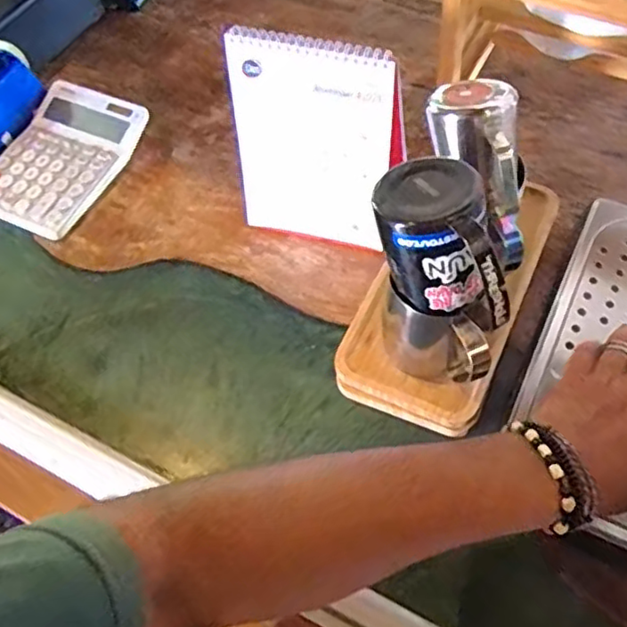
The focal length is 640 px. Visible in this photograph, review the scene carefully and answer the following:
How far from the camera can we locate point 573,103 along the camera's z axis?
0.72 m

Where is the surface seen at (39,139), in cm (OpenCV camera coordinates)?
(-31.4, -20.4, 77.4)

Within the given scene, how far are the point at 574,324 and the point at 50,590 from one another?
0.45m

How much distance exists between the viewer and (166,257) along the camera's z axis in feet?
2.32

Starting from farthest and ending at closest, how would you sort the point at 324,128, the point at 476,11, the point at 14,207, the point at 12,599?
the point at 14,207, the point at 476,11, the point at 324,128, the point at 12,599

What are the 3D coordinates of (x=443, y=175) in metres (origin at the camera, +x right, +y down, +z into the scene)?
(0.091, -0.096, 0.432)

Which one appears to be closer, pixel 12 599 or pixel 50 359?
pixel 12 599

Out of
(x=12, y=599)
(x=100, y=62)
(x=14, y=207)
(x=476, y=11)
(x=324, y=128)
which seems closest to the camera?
(x=12, y=599)

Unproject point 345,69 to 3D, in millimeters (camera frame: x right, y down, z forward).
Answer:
(28, -204, 526)

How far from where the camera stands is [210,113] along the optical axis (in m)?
0.78

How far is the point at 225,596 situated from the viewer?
343mm

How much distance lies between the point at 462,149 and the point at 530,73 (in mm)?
330

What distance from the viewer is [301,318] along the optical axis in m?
0.65

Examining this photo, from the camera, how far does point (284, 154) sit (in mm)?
621

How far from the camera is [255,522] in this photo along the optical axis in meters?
0.34

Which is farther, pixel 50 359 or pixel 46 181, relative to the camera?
pixel 46 181

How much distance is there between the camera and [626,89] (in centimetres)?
72.2

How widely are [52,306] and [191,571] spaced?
42.7 centimetres

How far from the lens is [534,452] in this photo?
36.9 centimetres

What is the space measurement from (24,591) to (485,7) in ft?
2.10

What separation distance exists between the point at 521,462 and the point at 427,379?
20.0 cm

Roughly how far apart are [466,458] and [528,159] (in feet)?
1.47

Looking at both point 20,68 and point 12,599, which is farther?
point 20,68
